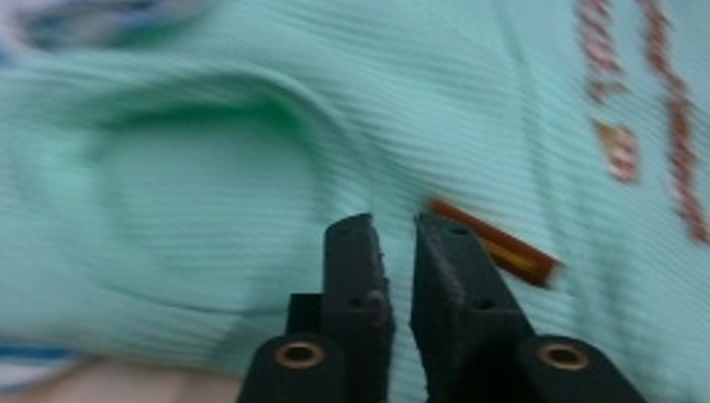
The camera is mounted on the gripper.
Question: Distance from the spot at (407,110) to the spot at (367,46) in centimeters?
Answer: 2.3

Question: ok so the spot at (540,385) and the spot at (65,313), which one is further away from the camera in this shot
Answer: spot at (65,313)

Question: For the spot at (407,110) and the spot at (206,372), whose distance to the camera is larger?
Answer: spot at (407,110)

